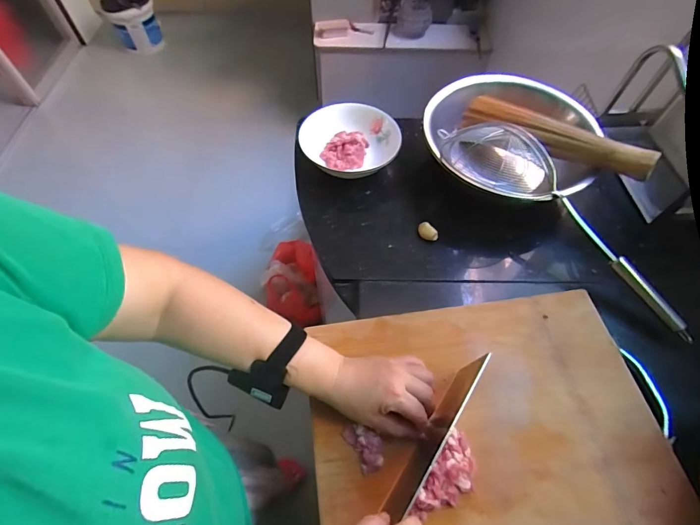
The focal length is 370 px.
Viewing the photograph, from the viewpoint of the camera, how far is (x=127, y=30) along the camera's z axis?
2.239m

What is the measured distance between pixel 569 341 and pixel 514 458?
0.169m

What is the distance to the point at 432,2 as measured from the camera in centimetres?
150.7

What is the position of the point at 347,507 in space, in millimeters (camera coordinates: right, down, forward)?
(-3, 257, 393)

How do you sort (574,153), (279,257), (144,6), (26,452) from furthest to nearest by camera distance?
(144,6), (279,257), (574,153), (26,452)

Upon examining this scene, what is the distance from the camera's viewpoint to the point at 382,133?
67.5cm

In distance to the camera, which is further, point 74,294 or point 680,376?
point 680,376

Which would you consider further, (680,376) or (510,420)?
(680,376)

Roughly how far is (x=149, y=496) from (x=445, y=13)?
1827 millimetres

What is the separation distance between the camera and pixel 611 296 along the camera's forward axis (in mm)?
544

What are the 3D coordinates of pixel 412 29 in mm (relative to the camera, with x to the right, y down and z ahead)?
(250, -931, 1500)

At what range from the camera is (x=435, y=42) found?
5.010 feet

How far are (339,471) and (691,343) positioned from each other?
1.599ft

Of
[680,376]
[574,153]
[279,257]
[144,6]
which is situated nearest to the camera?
[680,376]

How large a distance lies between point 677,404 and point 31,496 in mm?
662

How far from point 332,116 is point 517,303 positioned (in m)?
0.447

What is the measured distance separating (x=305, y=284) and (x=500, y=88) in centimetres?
89.1

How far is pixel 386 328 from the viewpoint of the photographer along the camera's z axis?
0.498 metres

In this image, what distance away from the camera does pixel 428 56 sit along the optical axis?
156.7 cm

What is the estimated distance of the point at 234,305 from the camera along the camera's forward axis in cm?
38.2

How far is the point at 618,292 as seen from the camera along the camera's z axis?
0.544 m

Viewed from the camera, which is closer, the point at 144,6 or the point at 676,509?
the point at 676,509

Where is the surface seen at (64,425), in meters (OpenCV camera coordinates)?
(-0.137, 0.078, 0.179)
